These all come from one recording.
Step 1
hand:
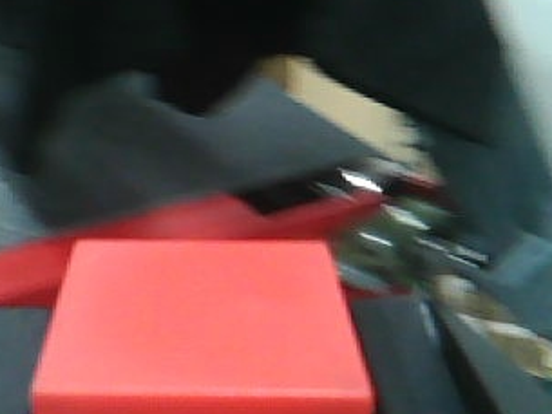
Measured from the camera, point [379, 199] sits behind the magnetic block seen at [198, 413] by 65.0 cm.
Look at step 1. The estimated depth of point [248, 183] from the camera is 71.5 cm.
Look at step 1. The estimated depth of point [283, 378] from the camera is 8.6 cm.
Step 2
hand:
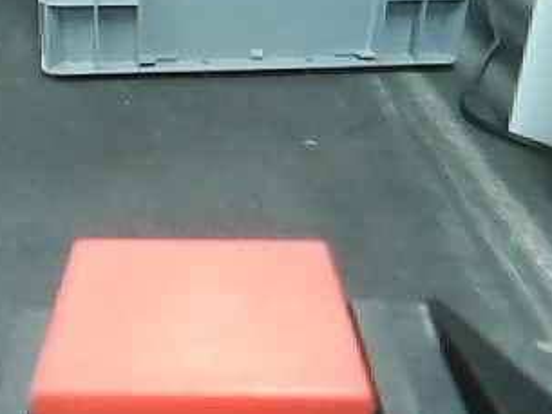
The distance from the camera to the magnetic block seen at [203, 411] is 9.0 cm.
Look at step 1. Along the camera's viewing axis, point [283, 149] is 77.4 cm out.
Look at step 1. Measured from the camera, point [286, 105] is 85.4 cm away.
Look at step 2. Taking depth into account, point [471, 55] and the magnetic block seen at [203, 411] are 84.6 cm apart.
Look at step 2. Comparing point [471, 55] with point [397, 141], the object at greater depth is point [471, 55].
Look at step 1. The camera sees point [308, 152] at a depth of 77.5 cm.
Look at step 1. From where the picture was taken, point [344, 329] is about 10.7 cm away.
